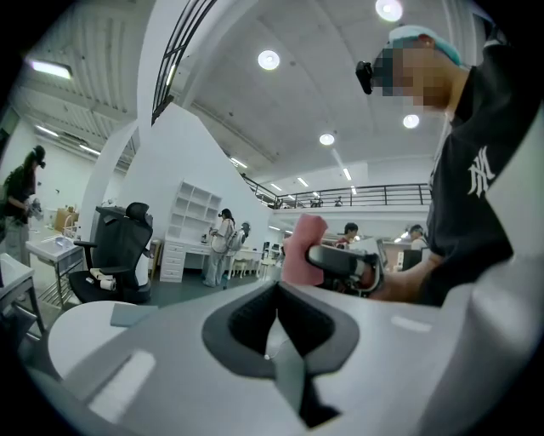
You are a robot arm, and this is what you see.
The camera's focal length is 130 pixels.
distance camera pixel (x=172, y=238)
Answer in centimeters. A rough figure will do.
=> 222
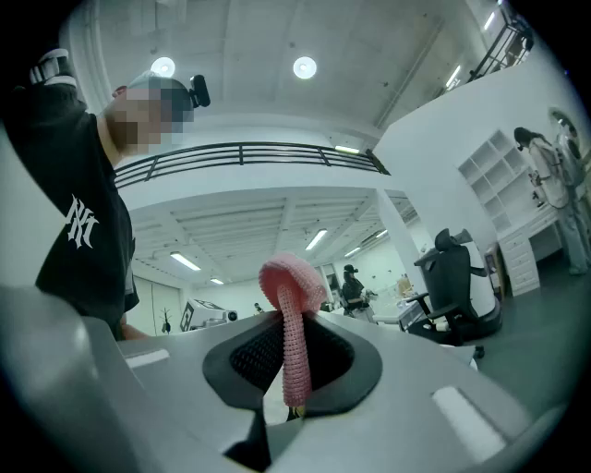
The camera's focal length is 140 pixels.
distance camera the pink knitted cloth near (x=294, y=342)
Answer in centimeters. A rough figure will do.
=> 9
